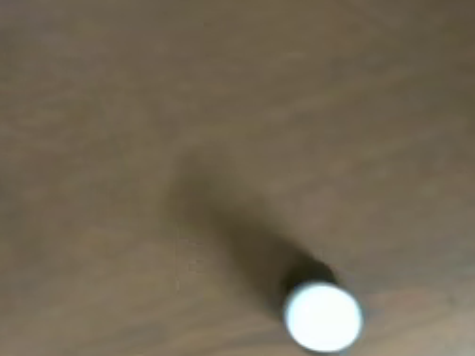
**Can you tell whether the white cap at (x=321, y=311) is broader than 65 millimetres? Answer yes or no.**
no

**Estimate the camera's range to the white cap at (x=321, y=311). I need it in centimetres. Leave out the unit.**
26.8

